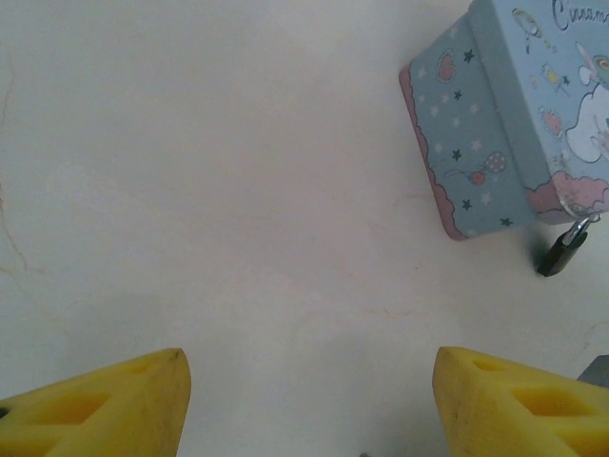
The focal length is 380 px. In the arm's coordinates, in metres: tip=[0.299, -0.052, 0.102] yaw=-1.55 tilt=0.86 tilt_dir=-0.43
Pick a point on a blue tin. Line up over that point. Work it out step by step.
Blue tin: at (496, 114)
Where the gripper would land: (226, 351)
Offset right in the image ≈ 0.118 m
Offset up in the image ≈ 0.117 m
Image right, in the arm's axes = (cos(yaw), sin(yaw)) = (cos(-1.55), sin(-1.55)) = (0.021, -1.000)
Image up, in the arm's axes = (-sin(yaw), cos(yaw)) = (1.000, 0.021)
Move = offset right × image right + offset up × image up = 0.118 × (0.021, -1.000) + 0.117 × (1.000, 0.021) = (0.119, -0.116) m
Target = tip + move = (0.299, -0.052) + (0.119, -0.116) = (0.418, -0.168) m
Distance to move = √(0.119² + (-0.116)²) = 0.166 m
Lined up already (within 0.02 m)? 0.166 ≥ 0.02, so no
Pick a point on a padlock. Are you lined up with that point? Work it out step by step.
Padlock: at (561, 254)
Where the gripper would land: (226, 351)
Offset right in the image ≈ 0.219 m
Offset up in the image ≈ 0.058 m
Image right, in the arm's axes = (cos(yaw), sin(yaw)) = (cos(-1.55), sin(-1.55)) = (0.021, -1.000)
Image up, in the arm's axes = (-sin(yaw), cos(yaw)) = (1.000, 0.021)
Move = offset right × image right + offset up × image up = 0.219 × (0.021, -1.000) + 0.058 × (1.000, 0.021) = (0.063, -0.218) m
Target = tip + move = (0.299, -0.052) + (0.063, -0.218) = (0.362, -0.270) m
Distance to move = √(0.063² + (-0.218)²) = 0.227 m
Lined up (within 0.02 m)? 0.227 ≥ 0.02, so no
